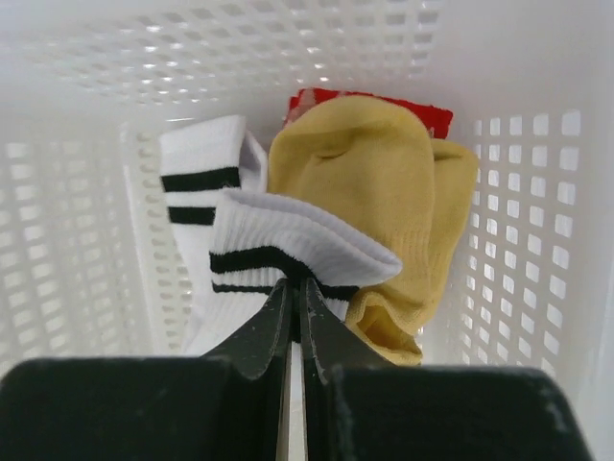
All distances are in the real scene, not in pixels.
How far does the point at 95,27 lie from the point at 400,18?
0.106m

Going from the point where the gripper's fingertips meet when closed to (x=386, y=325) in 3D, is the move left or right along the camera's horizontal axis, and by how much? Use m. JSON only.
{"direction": "right", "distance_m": 0.038}

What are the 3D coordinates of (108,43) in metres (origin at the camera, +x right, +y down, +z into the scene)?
(-0.075, -0.072, 0.141)

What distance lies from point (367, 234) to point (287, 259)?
0.035 metres

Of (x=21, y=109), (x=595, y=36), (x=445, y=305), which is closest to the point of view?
(x=595, y=36)

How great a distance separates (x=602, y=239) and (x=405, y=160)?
0.071m

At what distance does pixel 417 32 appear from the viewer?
0.131 metres

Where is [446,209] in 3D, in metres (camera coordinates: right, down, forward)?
(0.061, -0.011, 0.165)

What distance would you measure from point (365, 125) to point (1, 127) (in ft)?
0.542

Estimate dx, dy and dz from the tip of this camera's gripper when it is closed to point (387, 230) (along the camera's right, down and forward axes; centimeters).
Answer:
(3.7, -2.1, 0.5)

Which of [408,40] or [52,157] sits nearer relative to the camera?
[408,40]

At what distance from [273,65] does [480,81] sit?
0.084 m

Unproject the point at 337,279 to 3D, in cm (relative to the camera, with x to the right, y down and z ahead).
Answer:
(1.2, 1.8, 14.7)

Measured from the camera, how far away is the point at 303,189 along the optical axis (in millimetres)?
164

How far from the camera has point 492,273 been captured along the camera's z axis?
165 mm

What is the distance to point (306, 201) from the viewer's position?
0.162m

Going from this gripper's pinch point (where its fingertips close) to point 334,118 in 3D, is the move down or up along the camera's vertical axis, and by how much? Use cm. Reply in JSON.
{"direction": "up", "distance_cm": 6.7}

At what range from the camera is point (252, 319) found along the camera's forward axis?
98 millimetres

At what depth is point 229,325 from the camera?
0.158 metres

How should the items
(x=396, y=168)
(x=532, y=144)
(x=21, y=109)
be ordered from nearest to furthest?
(x=532, y=144) → (x=396, y=168) → (x=21, y=109)

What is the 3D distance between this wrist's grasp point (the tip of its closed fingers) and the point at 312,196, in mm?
39

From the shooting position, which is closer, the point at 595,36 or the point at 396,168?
the point at 595,36

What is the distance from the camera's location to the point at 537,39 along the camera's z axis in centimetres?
11.1

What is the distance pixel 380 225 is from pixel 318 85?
7.5 centimetres

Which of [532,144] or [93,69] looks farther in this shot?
[93,69]

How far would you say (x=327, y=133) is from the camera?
0.156 m

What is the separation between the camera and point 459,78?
0.151 m
